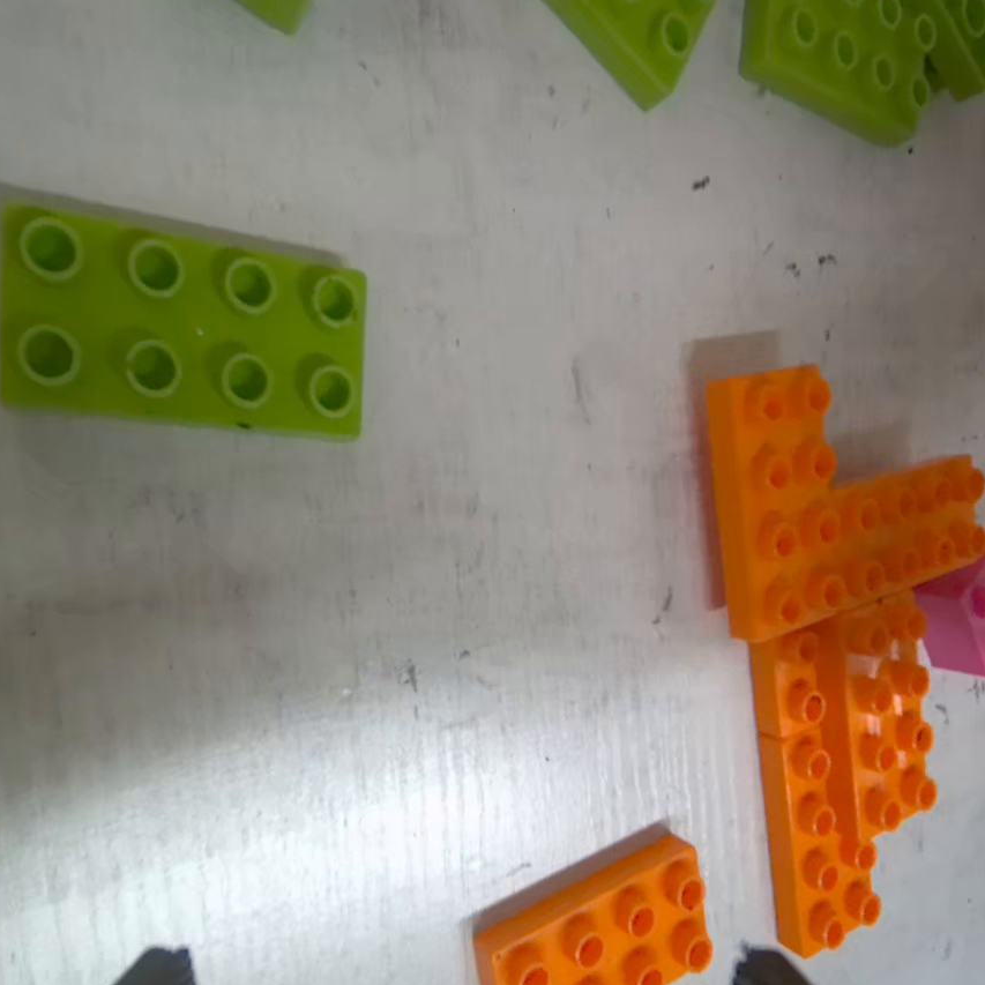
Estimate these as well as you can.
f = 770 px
1. Please check if the lime brick at (149, 326)'s width goes beyond 2 centimeters. Return a boolean.
True
2. Which is nearest the camera out of the orange brick at (588, 955) and the pink square brick at (980, 604)?
The orange brick.
3. Measure how far the pink square brick at (980, 604) and the orange brick at (588, 955) are from each other.
About 15.5 centimeters.
